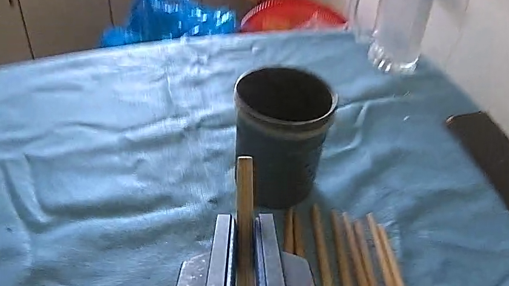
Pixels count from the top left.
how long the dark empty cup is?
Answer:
Around 12.7 cm.
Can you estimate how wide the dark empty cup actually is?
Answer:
Around 7.0 cm.
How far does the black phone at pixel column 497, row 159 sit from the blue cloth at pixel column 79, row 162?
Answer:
Around 47.6 cm.
